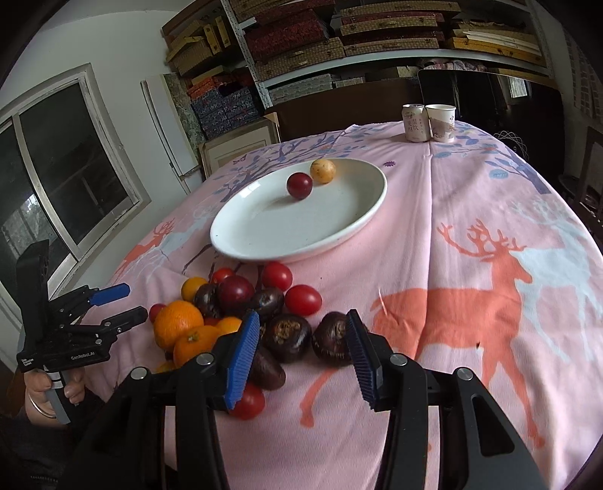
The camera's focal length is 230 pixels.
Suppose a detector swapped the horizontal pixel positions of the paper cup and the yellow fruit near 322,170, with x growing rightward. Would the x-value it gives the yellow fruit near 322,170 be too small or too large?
too large
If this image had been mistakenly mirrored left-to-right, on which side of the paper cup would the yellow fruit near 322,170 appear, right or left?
right
